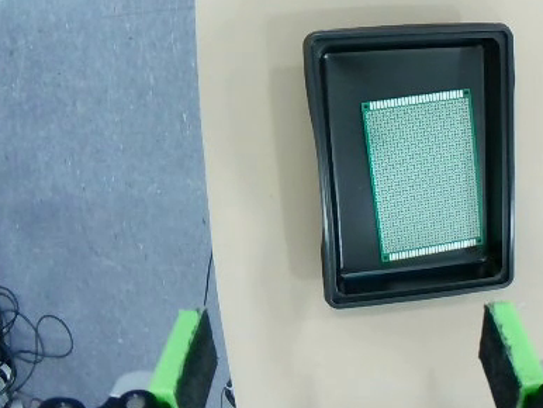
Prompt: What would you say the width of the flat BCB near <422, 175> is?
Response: 78 millimeters

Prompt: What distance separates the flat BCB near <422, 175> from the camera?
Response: 361 millimeters

